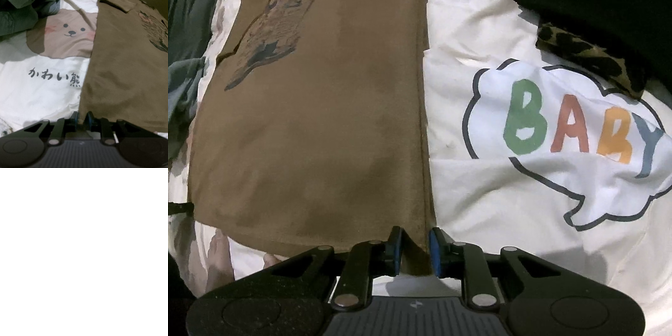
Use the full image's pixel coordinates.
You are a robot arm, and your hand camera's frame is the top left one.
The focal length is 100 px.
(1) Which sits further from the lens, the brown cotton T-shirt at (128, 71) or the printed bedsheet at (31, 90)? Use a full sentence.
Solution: Ranking the printed bedsheet at (31, 90) and the brown cotton T-shirt at (128, 71) by depth, the farther comes out as the brown cotton T-shirt.
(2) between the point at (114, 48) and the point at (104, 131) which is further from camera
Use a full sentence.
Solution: Between the point at (114, 48) and the point at (104, 131), the object deeper in the scene is the point at (114, 48).
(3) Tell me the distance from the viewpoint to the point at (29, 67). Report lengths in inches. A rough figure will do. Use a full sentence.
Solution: From where the picture was taken, the point at (29, 67) is about 6 inches away.
